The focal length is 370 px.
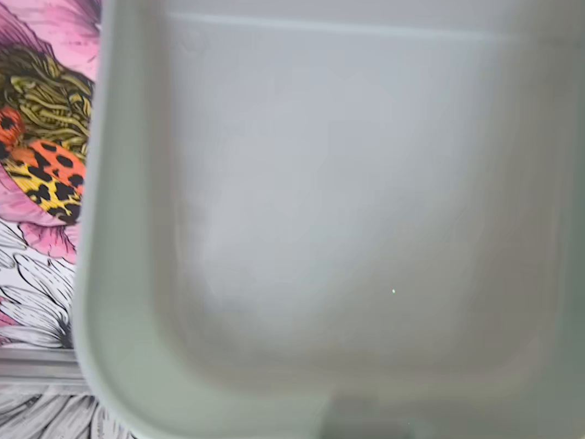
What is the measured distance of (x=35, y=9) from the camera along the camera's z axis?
26.2 cm

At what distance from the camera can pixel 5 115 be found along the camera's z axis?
32.2 cm

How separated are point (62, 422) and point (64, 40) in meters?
0.496

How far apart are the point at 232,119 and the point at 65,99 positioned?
9.72 inches

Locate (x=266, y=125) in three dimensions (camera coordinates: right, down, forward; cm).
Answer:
(-0.6, -2.3, 10.5)

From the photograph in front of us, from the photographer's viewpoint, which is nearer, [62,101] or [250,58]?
[250,58]

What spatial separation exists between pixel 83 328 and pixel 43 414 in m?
0.605

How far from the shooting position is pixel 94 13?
25.5cm

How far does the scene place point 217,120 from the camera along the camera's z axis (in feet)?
0.346

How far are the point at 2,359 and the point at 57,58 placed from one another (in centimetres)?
48.9

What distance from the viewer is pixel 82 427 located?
55.6 centimetres

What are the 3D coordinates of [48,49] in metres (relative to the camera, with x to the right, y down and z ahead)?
(-0.150, -0.099, 0.278)

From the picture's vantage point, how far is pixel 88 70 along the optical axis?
284 millimetres

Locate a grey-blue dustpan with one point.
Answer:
(354, 183)

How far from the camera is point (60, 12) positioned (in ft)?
0.852

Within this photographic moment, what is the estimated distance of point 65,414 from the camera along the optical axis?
0.570m
